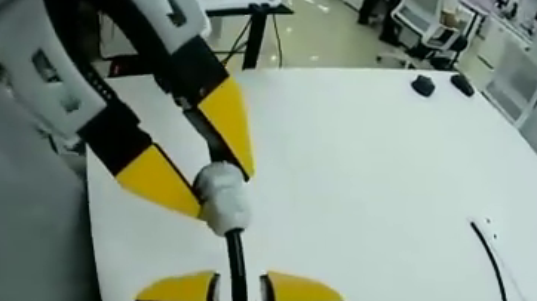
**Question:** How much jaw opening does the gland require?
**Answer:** About 2.0 cm

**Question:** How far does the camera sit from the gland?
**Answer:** About 12.4 cm

